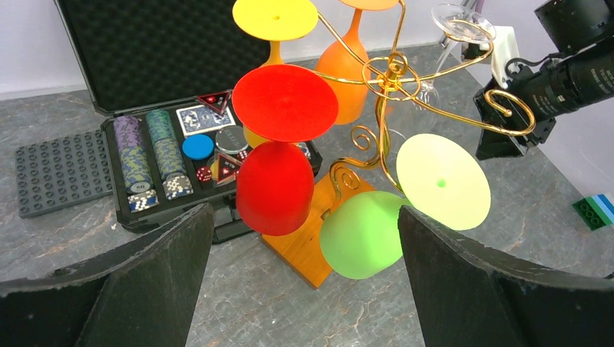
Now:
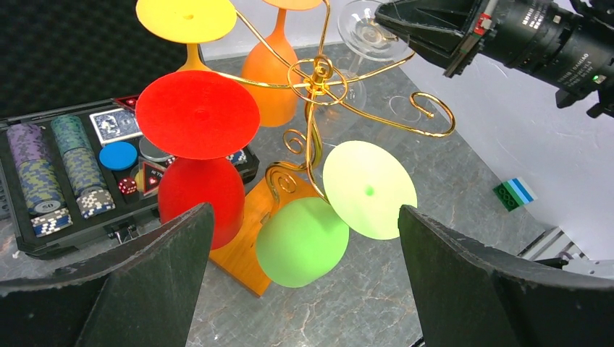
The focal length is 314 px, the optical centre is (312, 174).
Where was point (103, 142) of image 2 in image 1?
[186, 134]
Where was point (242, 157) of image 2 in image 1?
[307, 154]
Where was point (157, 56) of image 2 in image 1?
[234, 59]
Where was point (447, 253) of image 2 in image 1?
on the gripper
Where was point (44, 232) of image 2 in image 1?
[137, 208]
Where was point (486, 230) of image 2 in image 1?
[562, 248]
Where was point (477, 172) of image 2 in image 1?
[554, 184]
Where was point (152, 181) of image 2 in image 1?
[225, 171]
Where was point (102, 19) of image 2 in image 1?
[192, 26]
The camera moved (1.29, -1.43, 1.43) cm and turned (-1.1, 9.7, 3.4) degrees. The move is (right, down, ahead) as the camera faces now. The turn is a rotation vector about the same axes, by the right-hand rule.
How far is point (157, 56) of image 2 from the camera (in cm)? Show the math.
Match in image 1: (234, 59)
Lens distortion: small
With the camera's turn undone = (234, 59) rotated by (1.1, -9.7, -3.4) degrees = (166, 52)
Shift in x = 166 - 157 = 9 px, too small to triangulate
Depth ≈ 55.9 cm
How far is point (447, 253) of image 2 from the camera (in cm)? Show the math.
Match in image 1: it moves with the camera, so can't triangulate
Depth ≈ 9.7 cm
